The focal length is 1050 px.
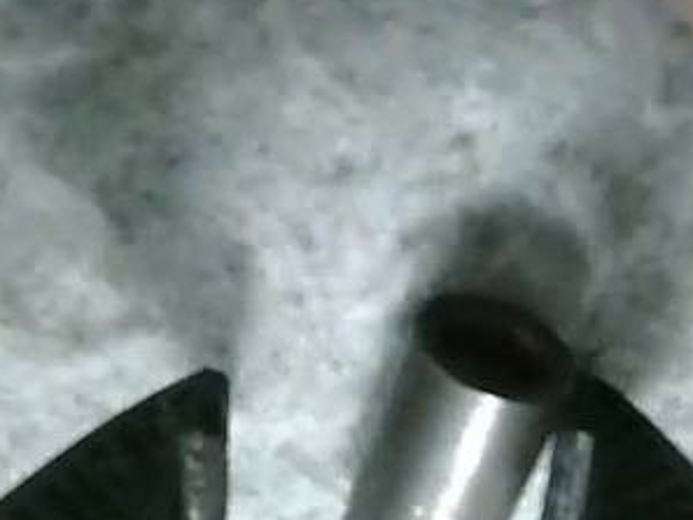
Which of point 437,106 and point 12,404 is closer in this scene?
point 437,106

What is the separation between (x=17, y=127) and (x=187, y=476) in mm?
41

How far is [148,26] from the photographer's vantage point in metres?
0.104

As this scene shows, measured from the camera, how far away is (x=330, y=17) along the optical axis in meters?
0.103

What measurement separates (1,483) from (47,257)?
0.113 ft

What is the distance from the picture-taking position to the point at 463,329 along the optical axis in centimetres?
11.6

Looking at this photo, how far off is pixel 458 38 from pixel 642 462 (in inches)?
1.80

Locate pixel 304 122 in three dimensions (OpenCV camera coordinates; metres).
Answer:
(-0.004, -0.014, 0.108)

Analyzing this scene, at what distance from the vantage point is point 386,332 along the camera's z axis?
121 mm

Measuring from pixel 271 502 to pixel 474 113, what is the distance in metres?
0.057

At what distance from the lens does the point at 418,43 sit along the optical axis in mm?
104

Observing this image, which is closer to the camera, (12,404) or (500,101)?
(500,101)

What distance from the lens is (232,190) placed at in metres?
0.112

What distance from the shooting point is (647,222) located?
11.2 cm

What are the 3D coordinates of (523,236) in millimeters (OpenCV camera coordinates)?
(19, -3, 114)

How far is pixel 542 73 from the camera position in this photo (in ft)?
0.343

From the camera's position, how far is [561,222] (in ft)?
0.370

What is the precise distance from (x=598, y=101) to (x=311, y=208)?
1.25 inches

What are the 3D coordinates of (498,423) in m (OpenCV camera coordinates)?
(0.015, 0.016, 0.105)

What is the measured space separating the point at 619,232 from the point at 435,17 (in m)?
0.031
